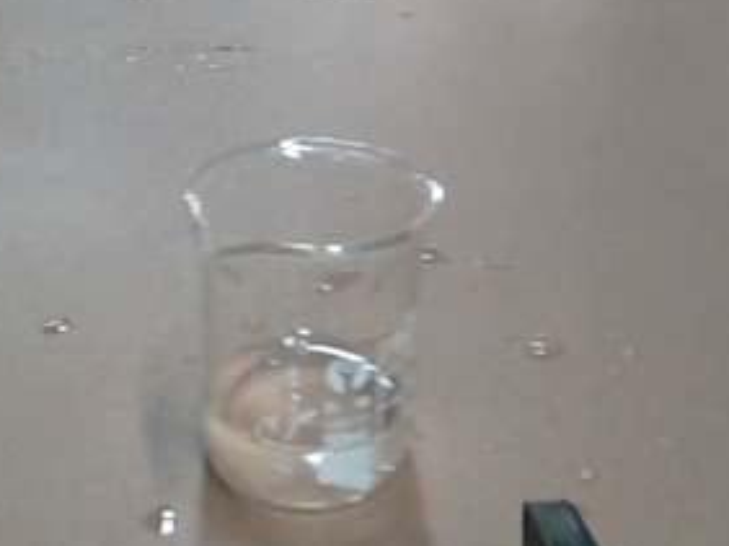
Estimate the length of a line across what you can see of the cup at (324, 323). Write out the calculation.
True span ≈ 5.5 cm
Edges: (202, 323), (414, 323)
Span in the image = 414 - 202 = 212 px
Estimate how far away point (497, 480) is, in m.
0.22
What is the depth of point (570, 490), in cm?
21.3
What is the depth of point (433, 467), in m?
0.22
